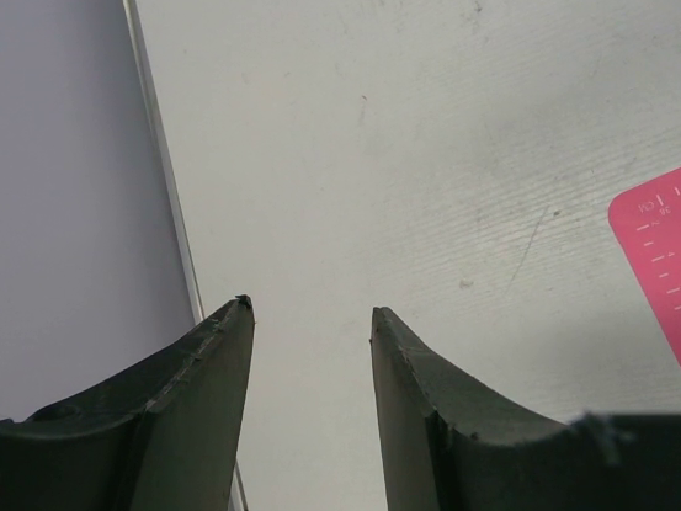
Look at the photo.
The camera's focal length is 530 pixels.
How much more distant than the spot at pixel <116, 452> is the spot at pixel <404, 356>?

1.7 inches

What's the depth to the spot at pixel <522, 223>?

13.2 inches

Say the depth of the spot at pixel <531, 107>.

13.2 inches

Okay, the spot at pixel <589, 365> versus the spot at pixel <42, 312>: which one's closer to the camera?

the spot at pixel <589, 365>

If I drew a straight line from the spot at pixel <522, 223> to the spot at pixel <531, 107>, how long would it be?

2.8 inches

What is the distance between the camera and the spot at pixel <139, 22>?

19.6 inches

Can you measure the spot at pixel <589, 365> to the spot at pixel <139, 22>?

18.8 inches

